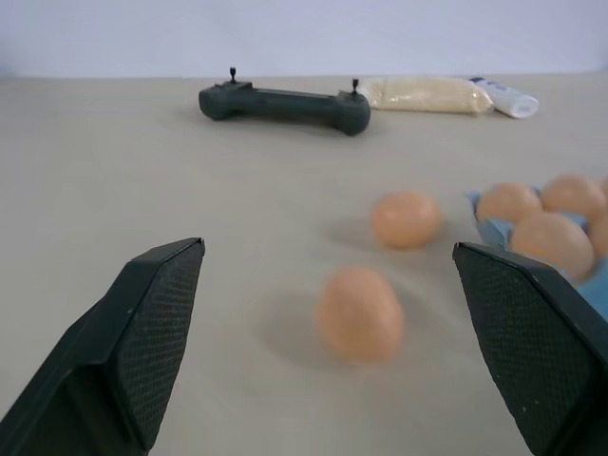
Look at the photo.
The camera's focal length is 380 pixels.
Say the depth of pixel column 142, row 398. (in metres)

0.065 m.

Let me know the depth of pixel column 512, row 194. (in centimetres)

24.7 cm.

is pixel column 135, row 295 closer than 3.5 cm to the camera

No.

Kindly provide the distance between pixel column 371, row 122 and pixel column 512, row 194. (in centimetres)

29.4 cm.

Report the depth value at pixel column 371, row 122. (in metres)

0.510 m.

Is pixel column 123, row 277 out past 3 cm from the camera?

Yes.

